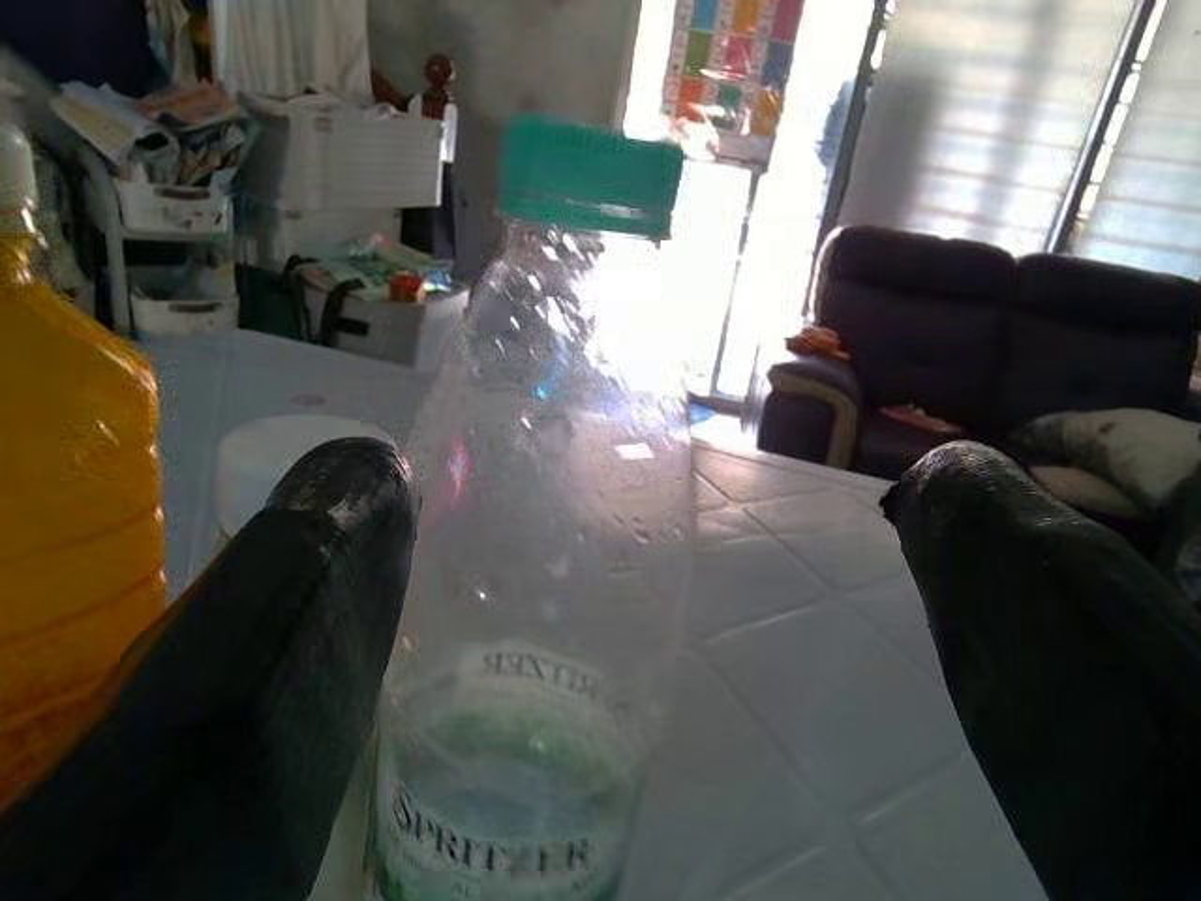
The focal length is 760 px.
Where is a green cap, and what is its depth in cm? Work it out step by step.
Location: (577, 177)
Endpoints: (504, 163), (676, 194)
Size in the image = √((676 - 504)² + (194 - 163)²) = 175 px
True size ≈ 3.0 cm
Distance = focal length · true size / size in the image = 760 · 3.0 / 175 = 13.0 cm
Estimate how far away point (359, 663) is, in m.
0.08
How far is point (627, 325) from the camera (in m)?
0.13
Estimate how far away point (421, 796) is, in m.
0.14
